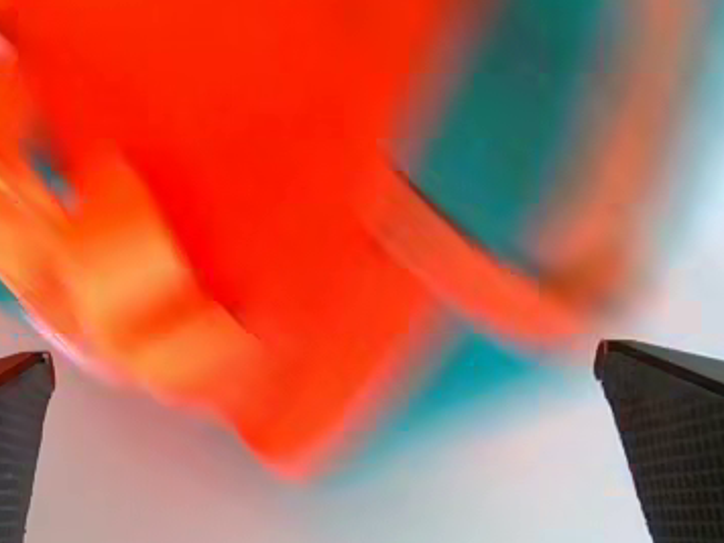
Between point (613, 403) and point (718, 407), the one that lies farther from the camera is point (613, 403).
The distance from the camera to point (31, 446) is 9.2 centimetres.
The distance from point (718, 407) to point (613, 403) is 2.6 centimetres.
distance from point (31, 446) to point (694, 367) is roughly 7.5 centimetres
Point (9, 428) appears at a camera distance of 8.3 centimetres.
The image puts point (694, 367) at a depth of 8.9 centimetres.
